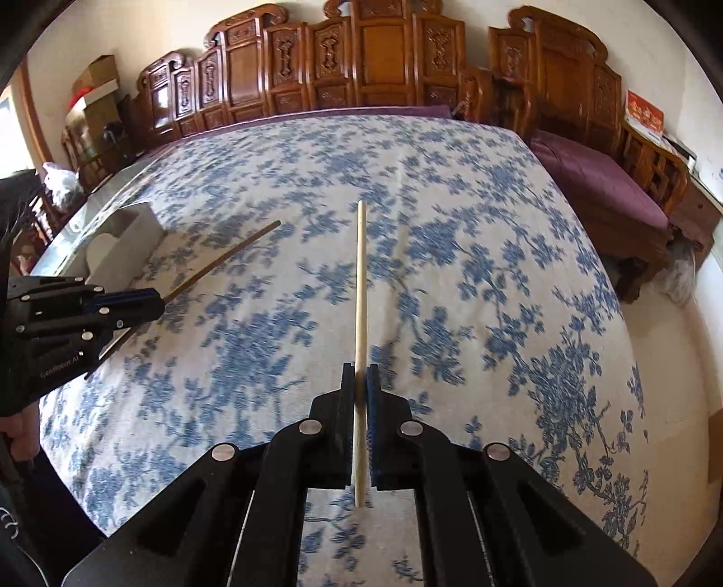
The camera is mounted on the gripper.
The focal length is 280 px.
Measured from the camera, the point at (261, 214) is 303 millimeters away.
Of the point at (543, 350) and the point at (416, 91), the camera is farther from the point at (416, 91).
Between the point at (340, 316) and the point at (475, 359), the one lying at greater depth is the point at (340, 316).
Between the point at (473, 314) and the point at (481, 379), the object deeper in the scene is the point at (473, 314).
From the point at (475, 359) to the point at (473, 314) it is 37 millimeters.
